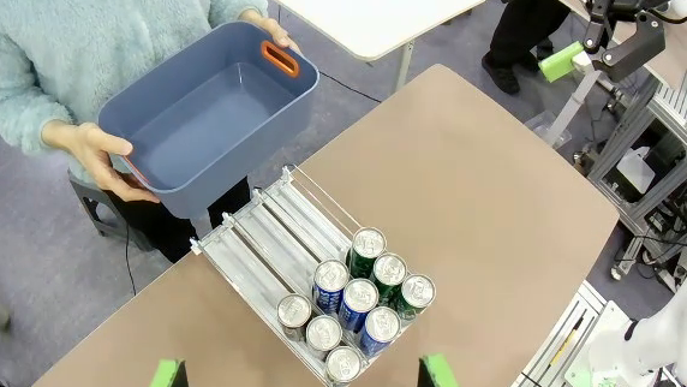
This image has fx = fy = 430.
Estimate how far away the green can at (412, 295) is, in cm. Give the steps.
Actual span: about 4.8 cm
Endpoints: (402, 285), (425, 308)
Span in the image = sqrt((425 - 402)^2 + (308 - 285)^2) = 33 px
Depth = focal length * actual span / span in the image = 430 * 4.8 / 33 = 62.5 cm
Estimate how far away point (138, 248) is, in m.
1.729
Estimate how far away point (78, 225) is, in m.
1.786
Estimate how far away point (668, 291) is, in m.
1.699
